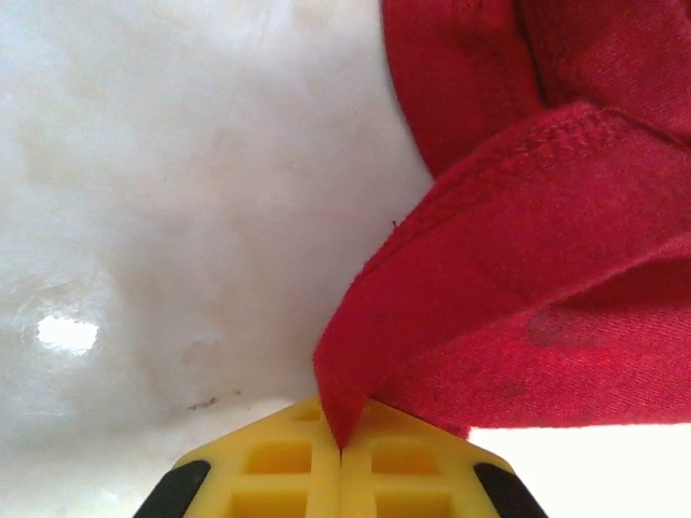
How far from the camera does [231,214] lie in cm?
9.0

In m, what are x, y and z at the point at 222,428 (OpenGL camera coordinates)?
(-0.027, -0.038, -0.097)

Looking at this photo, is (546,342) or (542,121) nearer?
(542,121)

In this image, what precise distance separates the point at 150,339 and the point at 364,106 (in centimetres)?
6.8

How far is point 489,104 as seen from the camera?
0.314 feet

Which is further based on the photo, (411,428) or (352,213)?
(352,213)

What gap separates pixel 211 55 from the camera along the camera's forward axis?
3.29 inches

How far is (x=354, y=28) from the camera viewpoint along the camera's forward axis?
9.0 centimetres

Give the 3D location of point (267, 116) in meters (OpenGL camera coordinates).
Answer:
(-0.015, 0.031, -0.088)

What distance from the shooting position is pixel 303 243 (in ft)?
0.311

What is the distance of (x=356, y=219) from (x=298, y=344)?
0.032 meters

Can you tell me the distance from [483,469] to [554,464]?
82mm

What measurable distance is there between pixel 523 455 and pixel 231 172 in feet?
0.366

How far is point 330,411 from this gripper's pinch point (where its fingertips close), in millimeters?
17

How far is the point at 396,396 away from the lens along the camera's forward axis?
0.099m

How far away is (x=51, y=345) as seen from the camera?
8.5 centimetres

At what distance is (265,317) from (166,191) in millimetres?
34

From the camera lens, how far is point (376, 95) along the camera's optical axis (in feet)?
0.306

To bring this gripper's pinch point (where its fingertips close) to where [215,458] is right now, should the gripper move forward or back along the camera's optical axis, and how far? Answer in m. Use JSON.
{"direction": "back", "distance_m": 0.028}

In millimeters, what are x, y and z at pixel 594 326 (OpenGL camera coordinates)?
(62, -15, -102)

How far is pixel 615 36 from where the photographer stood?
3.58 inches

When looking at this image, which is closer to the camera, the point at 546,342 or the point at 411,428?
the point at 411,428

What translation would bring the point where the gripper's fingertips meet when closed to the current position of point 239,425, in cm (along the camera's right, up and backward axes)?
(-2.4, -0.4, -0.4)

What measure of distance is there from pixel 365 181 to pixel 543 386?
6.9cm

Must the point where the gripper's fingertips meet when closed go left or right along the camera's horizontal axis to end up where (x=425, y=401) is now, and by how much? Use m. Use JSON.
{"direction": "right", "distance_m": 0.020}
